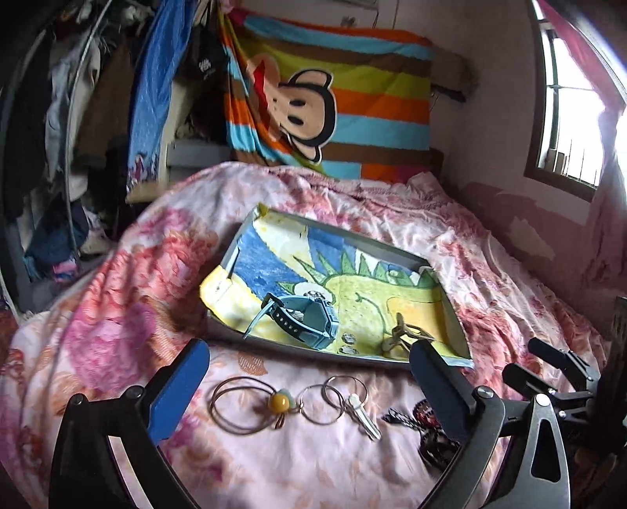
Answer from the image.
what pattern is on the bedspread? pink and red floral print
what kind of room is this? a bedroom
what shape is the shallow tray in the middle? rectangular
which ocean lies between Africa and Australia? Indian Ocean
What's the as-the-crow-flies distance from the spot @ (365, 415) to the striped monkey blanket @ (333, 105)? Report lengths in centimetres. 166.8 cm.
what depth is the light-blue watch @ (310, 317) at
Report lengths in centimetres. 26.5 cm.
